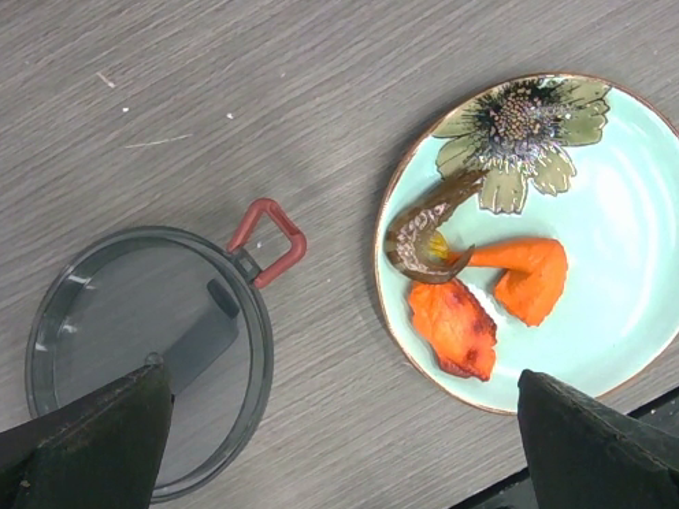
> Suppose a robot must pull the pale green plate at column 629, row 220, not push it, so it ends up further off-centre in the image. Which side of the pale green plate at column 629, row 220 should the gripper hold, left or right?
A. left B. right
B. right
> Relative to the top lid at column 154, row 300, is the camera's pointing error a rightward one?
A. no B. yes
B. yes
